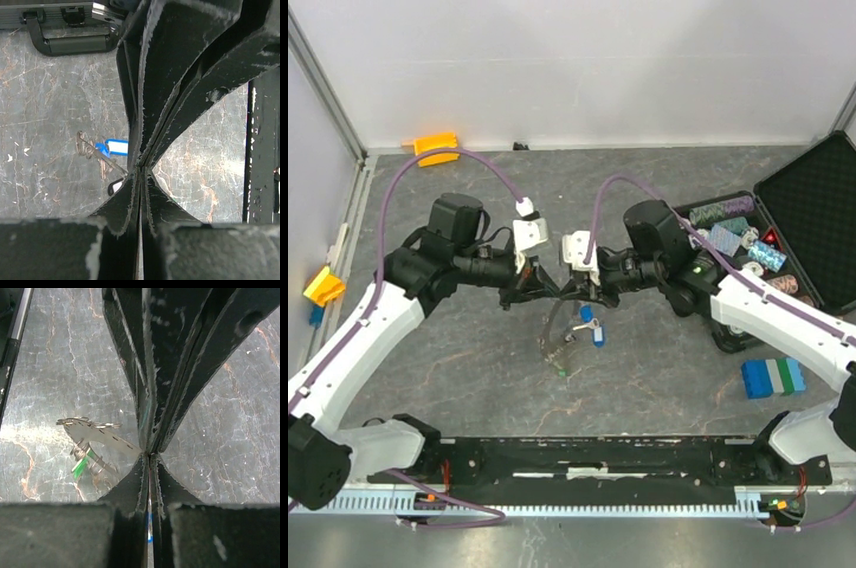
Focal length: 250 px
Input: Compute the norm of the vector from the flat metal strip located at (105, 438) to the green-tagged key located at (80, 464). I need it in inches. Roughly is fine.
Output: 2 inches.
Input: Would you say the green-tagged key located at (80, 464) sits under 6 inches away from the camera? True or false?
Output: False.
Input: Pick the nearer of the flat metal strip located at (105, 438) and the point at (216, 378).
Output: The flat metal strip located at (105, 438).
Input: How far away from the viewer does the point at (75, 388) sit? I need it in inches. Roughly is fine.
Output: 15 inches.
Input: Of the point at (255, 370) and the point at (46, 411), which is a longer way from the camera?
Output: The point at (255, 370).
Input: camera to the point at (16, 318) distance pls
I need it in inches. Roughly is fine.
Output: 16 inches.
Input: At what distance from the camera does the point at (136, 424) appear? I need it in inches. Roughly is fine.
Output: 15 inches.
